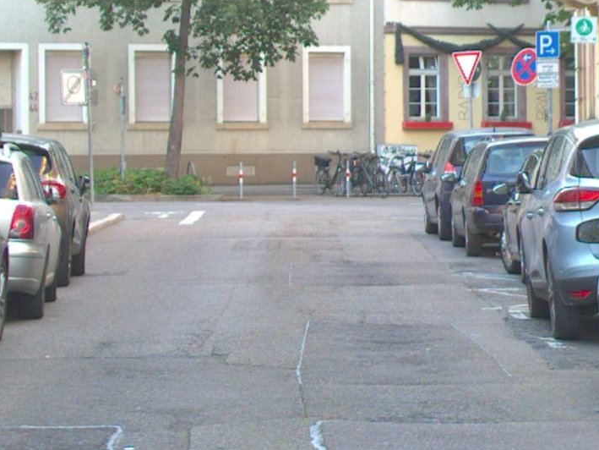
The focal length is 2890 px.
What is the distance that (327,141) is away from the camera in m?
80.0

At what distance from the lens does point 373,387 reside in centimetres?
1825

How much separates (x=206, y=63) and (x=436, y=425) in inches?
2229

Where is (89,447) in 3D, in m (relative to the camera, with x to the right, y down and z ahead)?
(-1.07, 1.12, 14.85)

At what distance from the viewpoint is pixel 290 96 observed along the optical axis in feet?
261

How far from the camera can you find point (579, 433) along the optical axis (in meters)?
15.5

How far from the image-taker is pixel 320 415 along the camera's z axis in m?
16.4

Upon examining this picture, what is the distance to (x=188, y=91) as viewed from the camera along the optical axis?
258 feet

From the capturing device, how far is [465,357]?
20.4 metres

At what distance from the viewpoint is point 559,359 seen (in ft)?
67.2

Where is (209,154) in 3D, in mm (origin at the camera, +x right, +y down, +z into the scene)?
(-2428, -1901, 78619)

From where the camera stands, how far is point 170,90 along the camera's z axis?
3088 inches

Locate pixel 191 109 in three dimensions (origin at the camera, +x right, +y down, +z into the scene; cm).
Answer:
(-293, -311, 7859)

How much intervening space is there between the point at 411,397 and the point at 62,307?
8.14m
